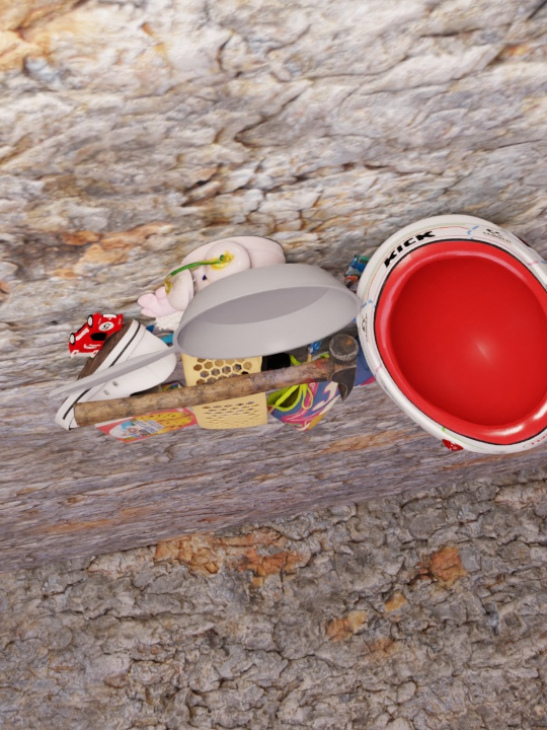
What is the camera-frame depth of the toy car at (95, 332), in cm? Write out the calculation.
Edges: (71, 356), (114, 314)
Real size across the view ~ 7.3 cm
Size in pixels = sqrt((114 - 71)**2 + (356 - 314)**2) = 60 px
Focal length ~ 930 px
Depth = focal length * real size / size in pixels = 930 * 7.3 / 60 = 113.2 cm
